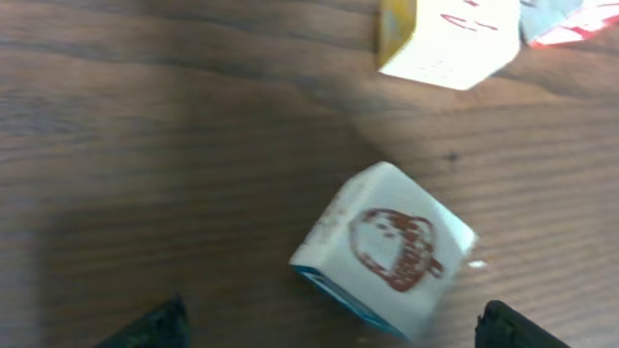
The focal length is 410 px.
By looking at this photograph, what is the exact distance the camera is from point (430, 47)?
11.4cm

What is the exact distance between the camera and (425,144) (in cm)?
13.5

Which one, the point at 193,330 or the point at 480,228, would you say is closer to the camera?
the point at 193,330

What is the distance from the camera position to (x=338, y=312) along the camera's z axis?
117 millimetres

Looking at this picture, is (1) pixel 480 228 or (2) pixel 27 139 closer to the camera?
(2) pixel 27 139

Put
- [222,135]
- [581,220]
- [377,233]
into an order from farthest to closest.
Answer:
[581,220], [222,135], [377,233]

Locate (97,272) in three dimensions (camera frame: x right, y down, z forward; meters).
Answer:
(-0.053, 0.025, 0.106)

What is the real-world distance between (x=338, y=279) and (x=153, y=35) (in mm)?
87

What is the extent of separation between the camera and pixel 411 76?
134mm

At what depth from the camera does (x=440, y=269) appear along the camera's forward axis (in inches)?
3.75

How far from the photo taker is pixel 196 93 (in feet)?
0.396

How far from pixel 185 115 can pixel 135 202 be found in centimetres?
2.8

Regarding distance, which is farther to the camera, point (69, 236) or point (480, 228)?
point (480, 228)

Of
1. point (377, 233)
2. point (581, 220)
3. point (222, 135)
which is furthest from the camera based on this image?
point (581, 220)

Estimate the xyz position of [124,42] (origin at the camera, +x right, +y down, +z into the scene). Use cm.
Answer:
(-5.2, -3.7, 11.9)

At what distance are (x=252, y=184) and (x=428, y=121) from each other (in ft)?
0.206

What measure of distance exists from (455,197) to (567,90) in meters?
0.071

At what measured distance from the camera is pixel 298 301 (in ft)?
0.378

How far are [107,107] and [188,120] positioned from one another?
21 millimetres

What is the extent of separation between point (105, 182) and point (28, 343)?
0.136 feet

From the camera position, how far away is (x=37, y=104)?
0.111 m

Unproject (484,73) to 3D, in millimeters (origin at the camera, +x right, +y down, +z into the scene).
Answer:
(56, -32, 126)

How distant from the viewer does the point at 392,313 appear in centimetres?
9.1
